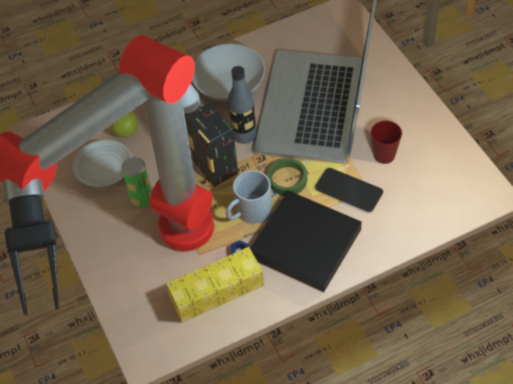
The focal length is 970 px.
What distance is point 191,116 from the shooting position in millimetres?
2199

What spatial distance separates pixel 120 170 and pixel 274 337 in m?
0.95

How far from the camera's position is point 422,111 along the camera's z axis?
239.2cm

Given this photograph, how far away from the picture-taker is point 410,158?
2311 millimetres

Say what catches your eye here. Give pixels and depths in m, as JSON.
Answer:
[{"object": "cup", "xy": [385, 141], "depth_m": 2.315}, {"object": "can", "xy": [137, 182], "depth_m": 2.183}]

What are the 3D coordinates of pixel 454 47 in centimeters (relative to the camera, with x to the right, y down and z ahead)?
(75.7, -55.4, 370.3)

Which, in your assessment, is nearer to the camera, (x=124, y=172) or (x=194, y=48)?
(x=124, y=172)

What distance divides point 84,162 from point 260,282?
1.827ft

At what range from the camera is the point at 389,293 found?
3100 millimetres

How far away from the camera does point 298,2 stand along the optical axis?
12.766 ft

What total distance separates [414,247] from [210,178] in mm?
504

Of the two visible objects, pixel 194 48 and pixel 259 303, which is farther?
pixel 194 48

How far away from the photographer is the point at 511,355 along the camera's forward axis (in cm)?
295.1

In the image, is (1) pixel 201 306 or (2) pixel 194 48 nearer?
(1) pixel 201 306

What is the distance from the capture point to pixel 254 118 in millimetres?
2319

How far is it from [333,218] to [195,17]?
1.91 metres

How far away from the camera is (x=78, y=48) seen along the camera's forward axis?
12.502 ft

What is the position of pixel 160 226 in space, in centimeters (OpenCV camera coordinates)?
(-21.7, 7.7, 219.3)
